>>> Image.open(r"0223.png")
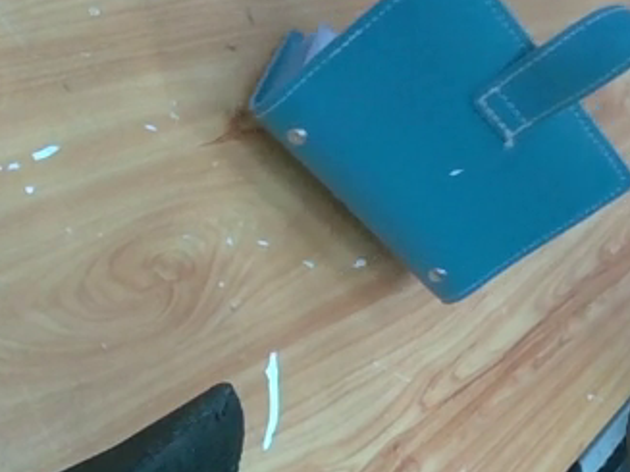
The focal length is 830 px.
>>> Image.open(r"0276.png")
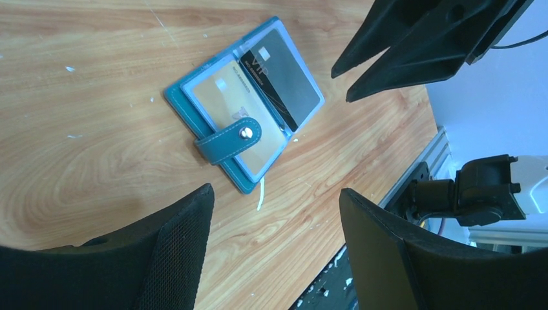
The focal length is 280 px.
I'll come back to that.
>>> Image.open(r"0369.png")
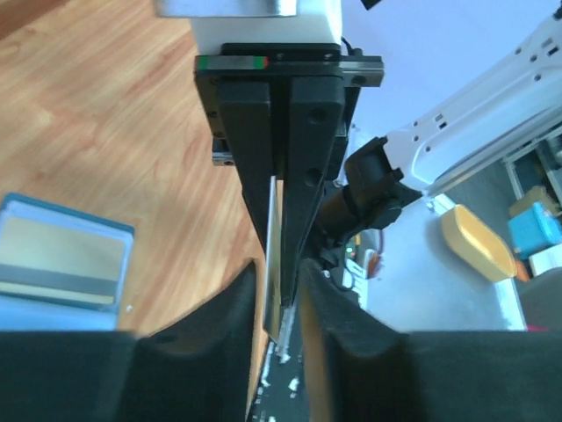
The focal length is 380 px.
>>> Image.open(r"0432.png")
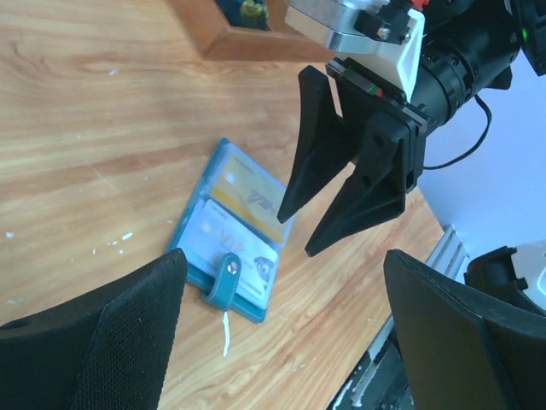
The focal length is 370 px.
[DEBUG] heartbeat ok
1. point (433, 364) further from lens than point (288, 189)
no
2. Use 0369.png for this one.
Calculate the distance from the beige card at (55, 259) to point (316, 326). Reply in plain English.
I'd say 27 cm.
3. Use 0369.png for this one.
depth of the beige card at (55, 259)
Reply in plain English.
29 cm.
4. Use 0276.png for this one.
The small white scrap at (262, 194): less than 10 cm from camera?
no
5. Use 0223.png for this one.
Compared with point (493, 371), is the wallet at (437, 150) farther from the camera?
no
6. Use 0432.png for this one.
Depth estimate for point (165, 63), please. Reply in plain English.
38 cm, roughly.
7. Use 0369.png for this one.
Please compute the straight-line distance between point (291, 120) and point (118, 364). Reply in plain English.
That's roughly 13 cm.
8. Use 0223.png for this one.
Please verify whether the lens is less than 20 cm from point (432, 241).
no
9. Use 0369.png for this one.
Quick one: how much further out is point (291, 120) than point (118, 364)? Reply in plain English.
Approximately 12 cm.
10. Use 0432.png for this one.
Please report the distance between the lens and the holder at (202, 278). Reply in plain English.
The camera is 29 cm from the holder at (202, 278).
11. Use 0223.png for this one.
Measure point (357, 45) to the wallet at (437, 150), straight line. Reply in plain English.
About 4 cm.
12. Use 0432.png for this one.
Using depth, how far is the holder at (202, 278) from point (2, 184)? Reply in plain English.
Roughly 14 cm.
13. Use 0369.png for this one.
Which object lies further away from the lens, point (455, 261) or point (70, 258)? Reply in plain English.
point (455, 261)
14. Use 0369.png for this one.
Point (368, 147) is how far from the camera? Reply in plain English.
Around 45 cm.
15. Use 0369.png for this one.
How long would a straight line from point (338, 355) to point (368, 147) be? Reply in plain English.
Looks like 43 cm.
